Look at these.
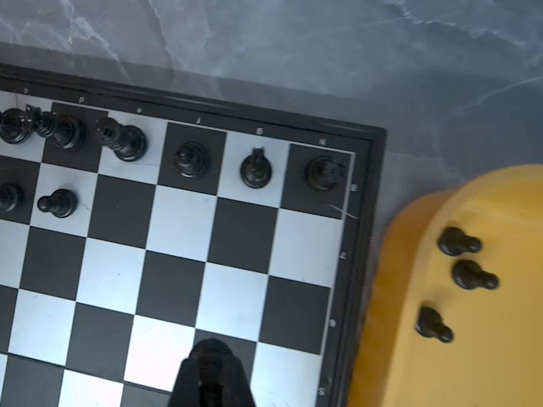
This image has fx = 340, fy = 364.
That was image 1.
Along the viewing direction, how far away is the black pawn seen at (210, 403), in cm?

8.2 centimeters

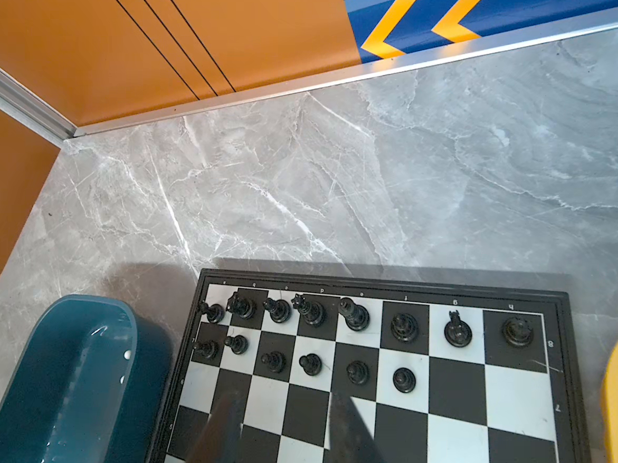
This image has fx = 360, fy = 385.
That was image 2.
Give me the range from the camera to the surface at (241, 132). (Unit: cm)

47.1 centimeters

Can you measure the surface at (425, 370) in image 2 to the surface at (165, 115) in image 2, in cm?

50.5 centimeters

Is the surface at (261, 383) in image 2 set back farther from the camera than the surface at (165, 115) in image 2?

no

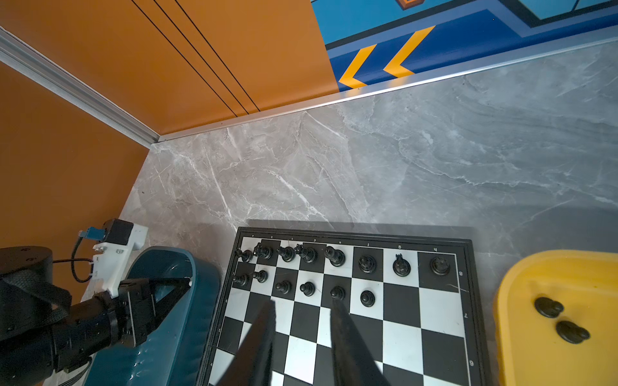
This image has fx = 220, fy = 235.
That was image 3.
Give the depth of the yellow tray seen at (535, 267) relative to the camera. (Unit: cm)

17.6 centimeters

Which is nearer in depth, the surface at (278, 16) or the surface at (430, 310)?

the surface at (430, 310)

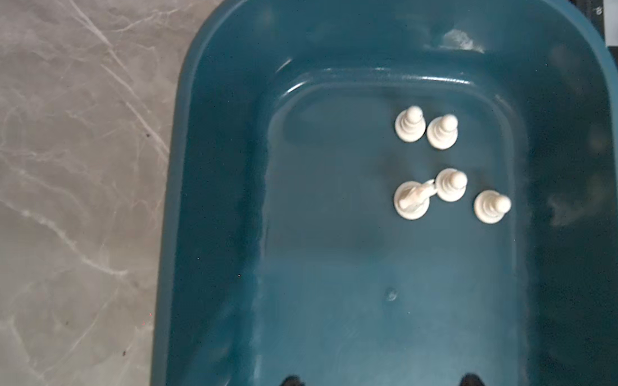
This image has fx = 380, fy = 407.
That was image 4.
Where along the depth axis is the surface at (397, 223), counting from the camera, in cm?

18.9 centimeters

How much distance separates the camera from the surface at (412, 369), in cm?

18.3 centimeters

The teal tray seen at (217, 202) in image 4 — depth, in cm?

16.7 centimeters

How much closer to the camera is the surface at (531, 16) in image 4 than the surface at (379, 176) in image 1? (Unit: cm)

6.5 centimeters

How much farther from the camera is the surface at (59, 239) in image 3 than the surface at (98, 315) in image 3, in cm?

25.2 centimeters

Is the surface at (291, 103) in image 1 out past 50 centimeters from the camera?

no

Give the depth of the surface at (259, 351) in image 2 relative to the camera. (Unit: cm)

32.0 centimeters

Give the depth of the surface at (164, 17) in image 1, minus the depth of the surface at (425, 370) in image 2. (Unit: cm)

-6.6 centimeters

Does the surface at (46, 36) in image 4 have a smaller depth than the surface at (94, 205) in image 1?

no

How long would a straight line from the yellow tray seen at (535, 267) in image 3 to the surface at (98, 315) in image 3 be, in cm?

43.5 centimeters

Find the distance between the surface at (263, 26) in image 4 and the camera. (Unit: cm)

16.0 centimeters

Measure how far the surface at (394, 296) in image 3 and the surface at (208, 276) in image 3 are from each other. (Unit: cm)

25.7 centimeters

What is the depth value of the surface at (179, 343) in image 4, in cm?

14.4 centimeters

